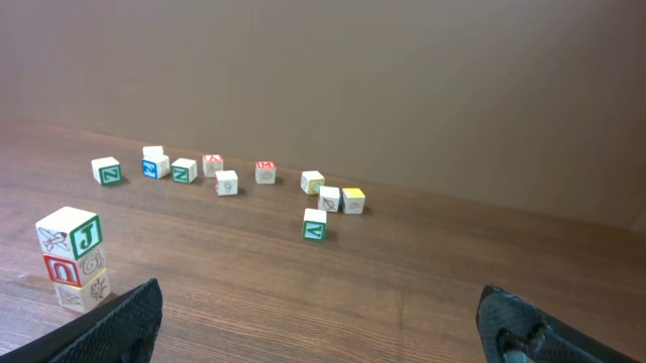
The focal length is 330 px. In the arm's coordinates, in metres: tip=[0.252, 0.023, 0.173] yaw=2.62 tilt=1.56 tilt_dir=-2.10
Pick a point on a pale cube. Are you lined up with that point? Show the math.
Pale cube: pixel (68, 230)
Where the gripper would land if lowered vertically: below the image
Error right in the image ≈ -0.187 m
Error up in the image ≈ 0.142 m
Image right, in the arm's axes = (cos(yaw), sin(yaw)) = (cos(2.62), sin(2.62)) = (-0.867, 0.498)
Image up, in the arm's axes = (-sin(yaw), cos(yaw)) = (-0.498, -0.867)
Move = error right × image right + error up × image up = -0.187 × (-0.867, 0.498) + 0.142 × (-0.498, -0.867) = (0.091, -0.216) m
New position = tip + move = (0.252, 0.023) + (0.091, -0.216) = (0.343, -0.193) m
Distance to move = √(0.091² + (-0.216)²) = 0.234 m
Lined up (within 0.02 m)? 0.234 ≥ 0.02, so no
